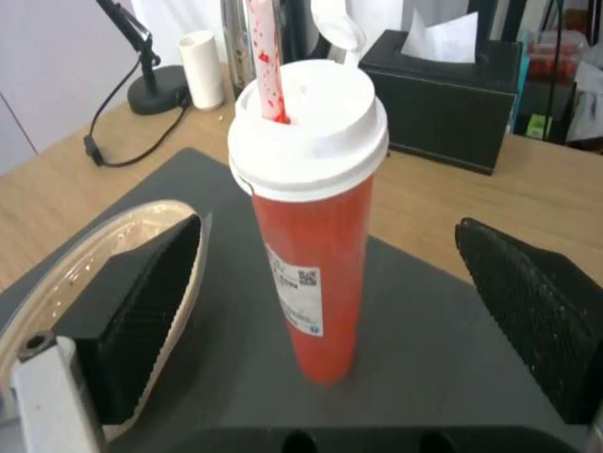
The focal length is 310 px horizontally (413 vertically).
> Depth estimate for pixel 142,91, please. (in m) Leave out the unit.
0.650
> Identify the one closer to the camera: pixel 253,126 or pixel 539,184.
pixel 253,126
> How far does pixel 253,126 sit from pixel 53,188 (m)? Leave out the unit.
0.531
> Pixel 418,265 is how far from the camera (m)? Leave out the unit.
0.336
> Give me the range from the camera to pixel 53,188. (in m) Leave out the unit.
0.504
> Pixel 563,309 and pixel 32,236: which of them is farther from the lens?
pixel 32,236
